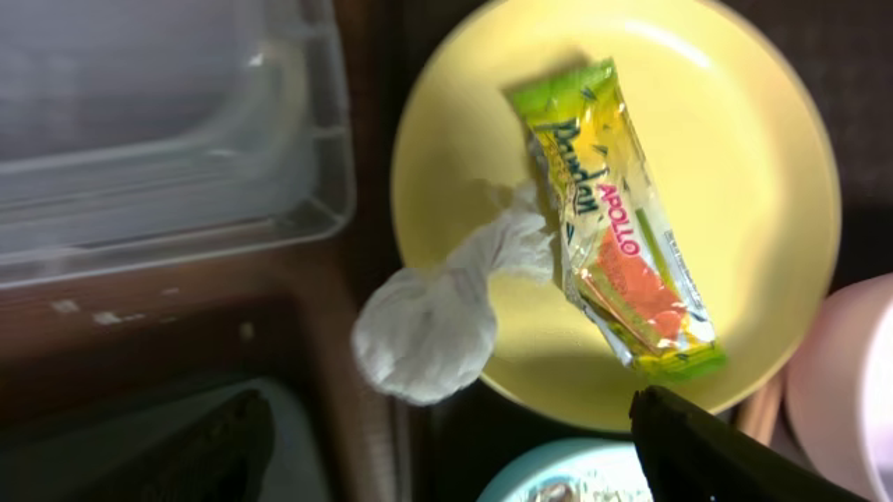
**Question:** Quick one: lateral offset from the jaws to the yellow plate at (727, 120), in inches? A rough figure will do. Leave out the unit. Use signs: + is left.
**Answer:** -5

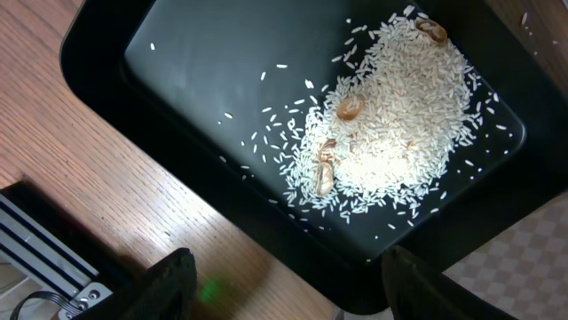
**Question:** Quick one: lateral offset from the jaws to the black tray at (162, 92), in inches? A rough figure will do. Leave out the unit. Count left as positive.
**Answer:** 3

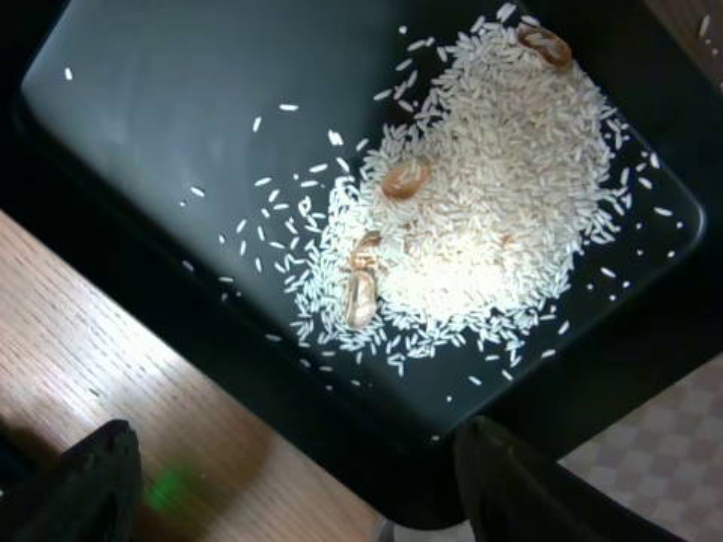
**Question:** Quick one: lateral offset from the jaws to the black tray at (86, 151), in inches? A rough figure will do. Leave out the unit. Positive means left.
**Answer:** 3

